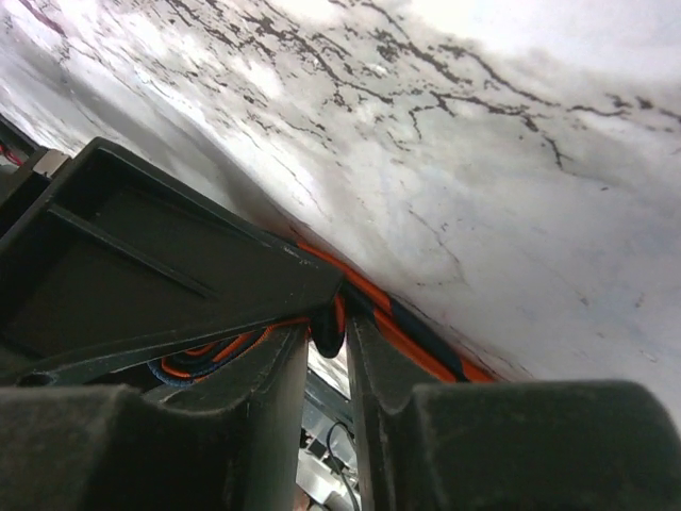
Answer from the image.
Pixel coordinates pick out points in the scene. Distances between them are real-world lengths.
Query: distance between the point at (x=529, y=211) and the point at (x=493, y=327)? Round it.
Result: Around 0.04 m.
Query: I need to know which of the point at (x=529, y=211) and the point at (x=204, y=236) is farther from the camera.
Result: The point at (x=204, y=236).
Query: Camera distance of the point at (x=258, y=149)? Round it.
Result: Around 0.11 m.
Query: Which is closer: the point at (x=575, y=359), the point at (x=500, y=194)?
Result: The point at (x=500, y=194).
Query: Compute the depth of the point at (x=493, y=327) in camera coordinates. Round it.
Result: Around 0.10 m.
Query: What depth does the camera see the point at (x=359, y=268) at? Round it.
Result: Around 0.13 m.
